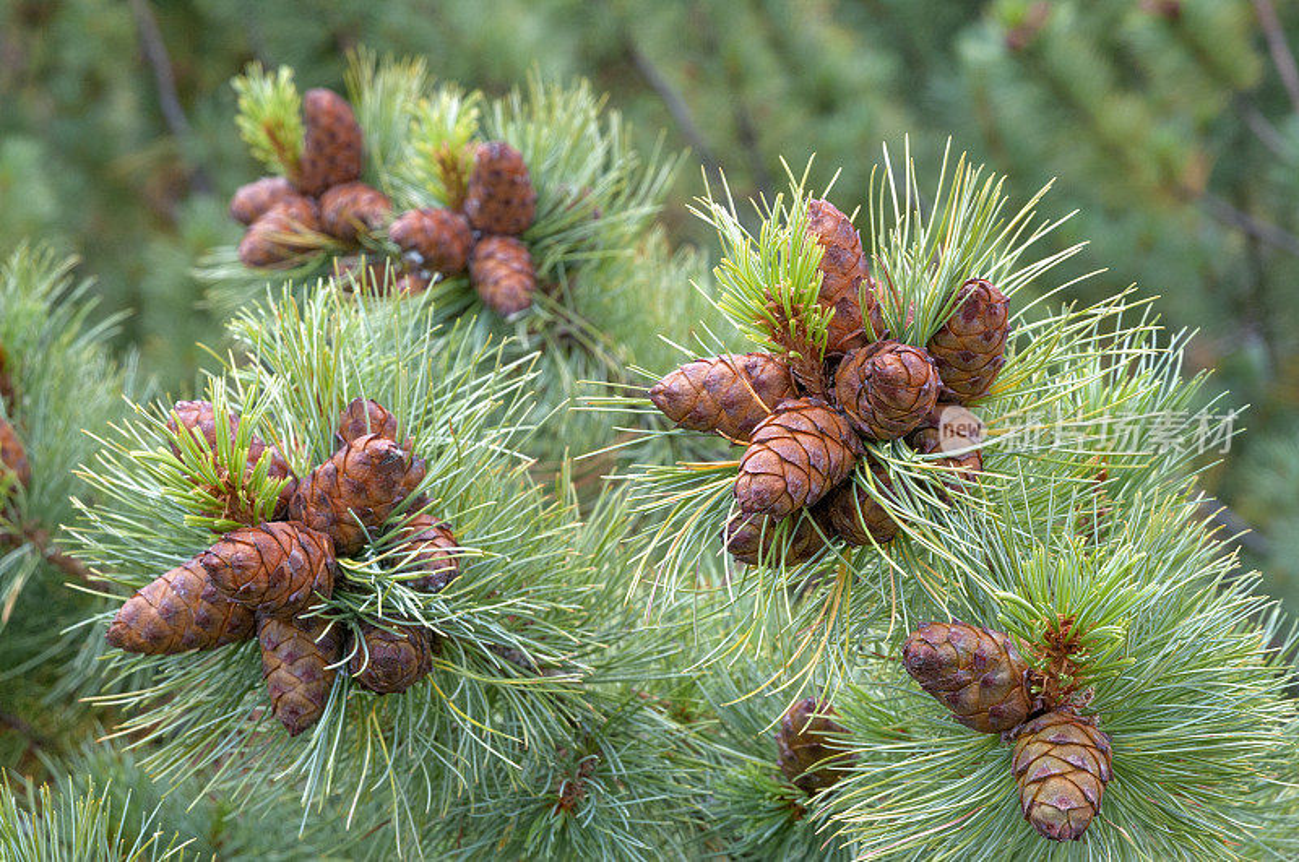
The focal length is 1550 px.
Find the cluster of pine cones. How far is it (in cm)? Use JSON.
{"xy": [838, 405], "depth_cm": 48.2}
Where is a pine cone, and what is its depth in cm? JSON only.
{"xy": [843, 278], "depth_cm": 47.8}
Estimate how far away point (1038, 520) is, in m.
0.50
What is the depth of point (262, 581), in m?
0.47
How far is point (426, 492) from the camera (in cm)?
52.9
